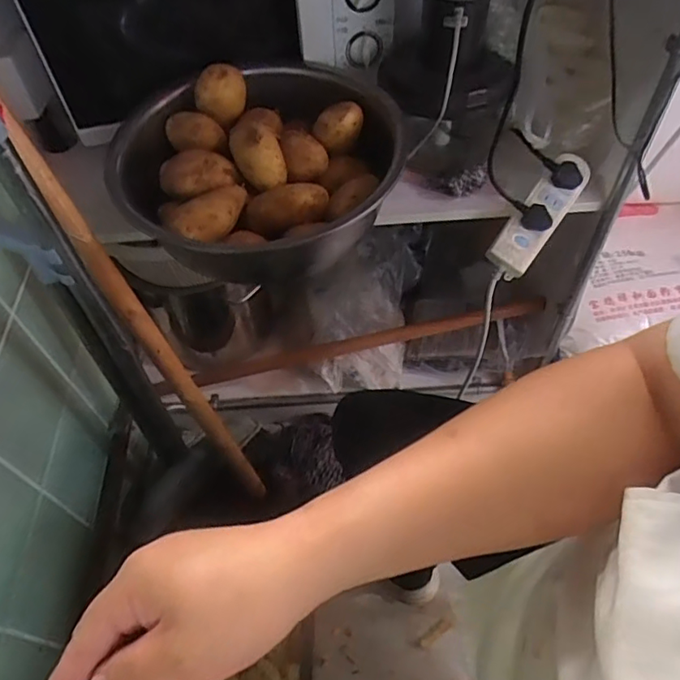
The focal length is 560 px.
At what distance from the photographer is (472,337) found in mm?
1123

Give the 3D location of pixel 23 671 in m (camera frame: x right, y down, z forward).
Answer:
(-0.345, 0.362, 0.617)

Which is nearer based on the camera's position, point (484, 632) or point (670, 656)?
point (670, 656)

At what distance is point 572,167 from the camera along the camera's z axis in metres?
0.75

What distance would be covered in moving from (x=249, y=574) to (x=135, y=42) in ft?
2.93

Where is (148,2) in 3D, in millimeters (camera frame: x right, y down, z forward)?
(-288, -510, 852)

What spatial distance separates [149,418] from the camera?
752 millimetres

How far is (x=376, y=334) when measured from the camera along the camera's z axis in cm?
109.1

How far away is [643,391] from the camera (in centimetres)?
31.5

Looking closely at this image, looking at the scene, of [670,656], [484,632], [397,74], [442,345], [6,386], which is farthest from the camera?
[442,345]

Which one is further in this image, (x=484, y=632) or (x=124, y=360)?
(x=124, y=360)

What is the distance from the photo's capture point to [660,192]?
1242mm

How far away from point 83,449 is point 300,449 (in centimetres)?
42.0

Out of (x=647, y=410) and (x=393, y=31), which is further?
(x=393, y=31)

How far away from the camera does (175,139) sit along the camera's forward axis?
75.2 cm

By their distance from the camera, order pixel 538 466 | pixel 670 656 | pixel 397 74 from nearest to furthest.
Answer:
pixel 670 656 → pixel 538 466 → pixel 397 74

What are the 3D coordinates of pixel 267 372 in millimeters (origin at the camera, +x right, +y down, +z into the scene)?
(-152, 69, 1179)

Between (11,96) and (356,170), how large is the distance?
21.34 inches

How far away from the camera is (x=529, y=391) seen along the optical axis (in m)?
0.33

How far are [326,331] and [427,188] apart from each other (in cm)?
43.2

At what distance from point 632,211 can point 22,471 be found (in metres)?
1.26

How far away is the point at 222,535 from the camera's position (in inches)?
11.54

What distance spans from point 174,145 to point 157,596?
638 millimetres
